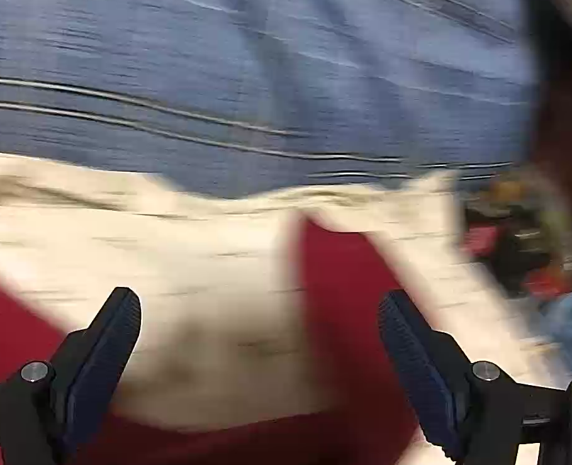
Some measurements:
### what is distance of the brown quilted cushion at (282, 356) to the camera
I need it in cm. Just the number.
Not in frame.

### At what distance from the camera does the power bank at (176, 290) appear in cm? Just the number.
No power bank in view.

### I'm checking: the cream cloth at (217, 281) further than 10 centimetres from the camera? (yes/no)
Yes.

